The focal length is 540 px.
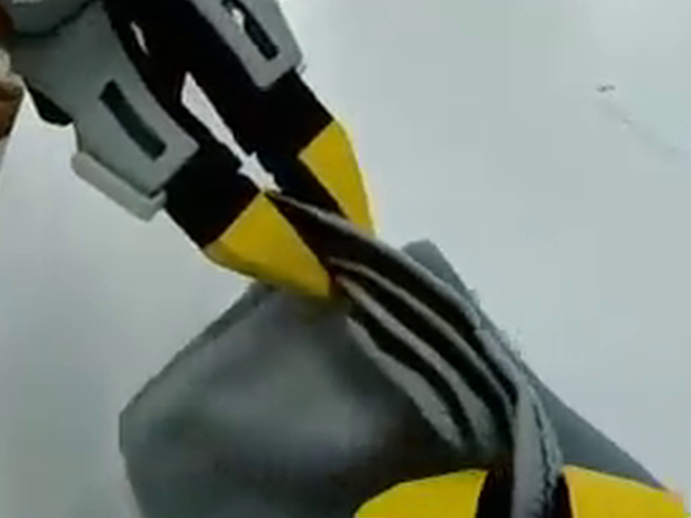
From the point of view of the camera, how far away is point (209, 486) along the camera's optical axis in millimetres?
237

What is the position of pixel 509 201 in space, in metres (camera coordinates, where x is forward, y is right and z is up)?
(0.349, 0.110, 0.039)

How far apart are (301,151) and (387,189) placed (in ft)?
0.666

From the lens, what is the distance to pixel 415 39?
0.568m

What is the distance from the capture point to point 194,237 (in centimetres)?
16.0

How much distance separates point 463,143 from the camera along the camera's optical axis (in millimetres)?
406

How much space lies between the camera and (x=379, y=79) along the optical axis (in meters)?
0.502

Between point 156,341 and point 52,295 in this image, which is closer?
point 156,341

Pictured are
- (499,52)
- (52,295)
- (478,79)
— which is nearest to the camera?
(52,295)

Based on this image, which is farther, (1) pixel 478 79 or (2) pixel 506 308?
(1) pixel 478 79

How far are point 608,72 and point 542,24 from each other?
145 mm

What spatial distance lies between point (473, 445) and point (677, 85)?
1.608ft

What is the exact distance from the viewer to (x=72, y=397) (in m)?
0.289

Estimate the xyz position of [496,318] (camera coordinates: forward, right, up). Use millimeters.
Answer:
(283, 81, -33)

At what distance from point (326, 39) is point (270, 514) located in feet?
1.708

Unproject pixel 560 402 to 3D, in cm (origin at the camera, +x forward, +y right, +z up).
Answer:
(23.5, 9.9, -7.0)

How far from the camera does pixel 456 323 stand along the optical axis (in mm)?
142

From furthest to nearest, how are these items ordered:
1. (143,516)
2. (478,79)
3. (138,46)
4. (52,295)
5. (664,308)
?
(478,79) → (52,295) → (664,308) → (143,516) → (138,46)

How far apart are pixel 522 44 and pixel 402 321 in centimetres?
48.4

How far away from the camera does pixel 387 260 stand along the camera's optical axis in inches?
6.37

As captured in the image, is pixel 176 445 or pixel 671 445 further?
pixel 176 445

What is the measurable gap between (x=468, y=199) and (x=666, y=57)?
357 mm

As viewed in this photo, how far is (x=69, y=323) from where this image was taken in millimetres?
330
